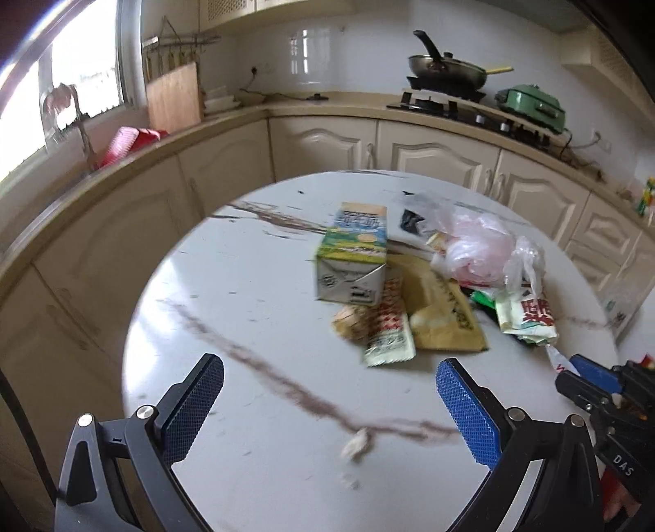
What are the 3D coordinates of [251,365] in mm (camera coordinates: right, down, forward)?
(-73, 89, 245)

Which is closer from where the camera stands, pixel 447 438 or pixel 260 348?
pixel 447 438

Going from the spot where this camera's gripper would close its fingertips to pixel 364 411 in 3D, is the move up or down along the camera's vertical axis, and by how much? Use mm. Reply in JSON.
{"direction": "down", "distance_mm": 85}

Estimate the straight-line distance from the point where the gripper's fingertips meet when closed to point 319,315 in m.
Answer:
0.158

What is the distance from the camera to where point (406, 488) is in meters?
0.154

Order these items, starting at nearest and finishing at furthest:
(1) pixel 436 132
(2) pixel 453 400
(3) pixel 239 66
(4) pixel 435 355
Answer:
(2) pixel 453 400
(4) pixel 435 355
(1) pixel 436 132
(3) pixel 239 66

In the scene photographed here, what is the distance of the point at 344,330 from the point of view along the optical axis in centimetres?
25.8

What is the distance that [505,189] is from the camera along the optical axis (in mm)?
727

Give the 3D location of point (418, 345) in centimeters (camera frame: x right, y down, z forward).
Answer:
(9.6, 6.9, 24.7)

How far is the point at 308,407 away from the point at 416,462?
0.110 metres

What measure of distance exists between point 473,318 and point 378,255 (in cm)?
13.3

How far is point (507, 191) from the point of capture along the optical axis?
73.0 centimetres

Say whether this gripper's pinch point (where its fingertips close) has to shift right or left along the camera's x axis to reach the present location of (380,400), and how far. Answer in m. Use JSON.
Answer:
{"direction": "right", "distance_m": 0.052}

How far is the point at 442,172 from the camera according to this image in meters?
0.800

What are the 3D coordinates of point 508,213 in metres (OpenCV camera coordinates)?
(0.402, -0.141, 0.453)

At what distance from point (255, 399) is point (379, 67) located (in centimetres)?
149.8

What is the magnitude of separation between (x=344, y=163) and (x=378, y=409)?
91.5 cm

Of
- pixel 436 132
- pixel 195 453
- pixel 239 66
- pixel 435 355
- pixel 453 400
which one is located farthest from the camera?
pixel 239 66

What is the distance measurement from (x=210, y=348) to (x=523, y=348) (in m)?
0.362

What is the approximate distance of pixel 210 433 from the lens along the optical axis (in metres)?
0.192

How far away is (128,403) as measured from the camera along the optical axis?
0.658ft

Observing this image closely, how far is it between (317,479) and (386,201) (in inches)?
17.64

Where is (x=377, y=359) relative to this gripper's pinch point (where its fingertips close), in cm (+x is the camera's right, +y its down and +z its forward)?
(5.2, 4.5, 11.4)

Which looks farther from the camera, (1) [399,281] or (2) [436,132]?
(2) [436,132]

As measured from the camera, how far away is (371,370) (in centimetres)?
23.8

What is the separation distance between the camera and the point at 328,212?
0.440m

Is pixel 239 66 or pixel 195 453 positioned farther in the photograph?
pixel 239 66
